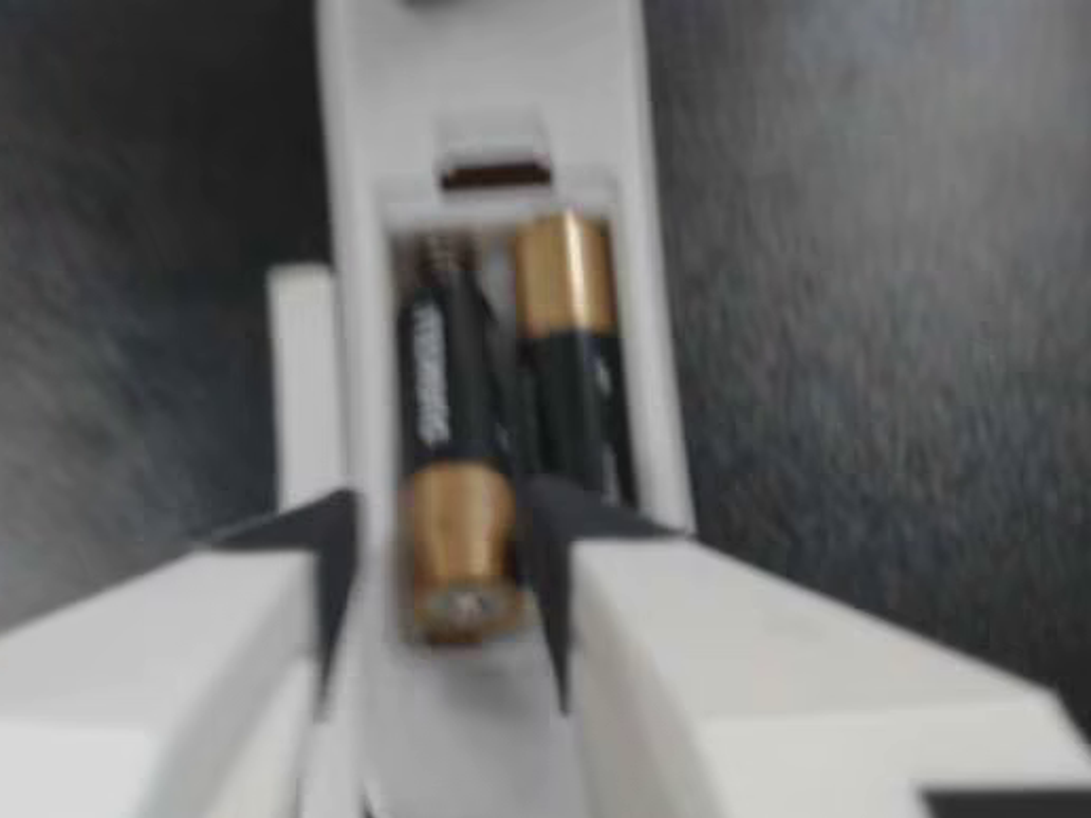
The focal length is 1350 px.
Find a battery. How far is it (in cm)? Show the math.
Location: (459, 512)
Edge pixels: (404, 443), (504, 437)
Apparent size = sqrt((504 - 404)^2 + (443 - 437)^2) = 100 px
Real size: about 1.3 cm
Distance from the camera = focal length * real size / apparent size = 1350 * 1.3 / 100 = 17.6 cm
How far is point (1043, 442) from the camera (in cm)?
19.8
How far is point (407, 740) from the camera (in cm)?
17.1
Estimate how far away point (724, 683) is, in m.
0.070
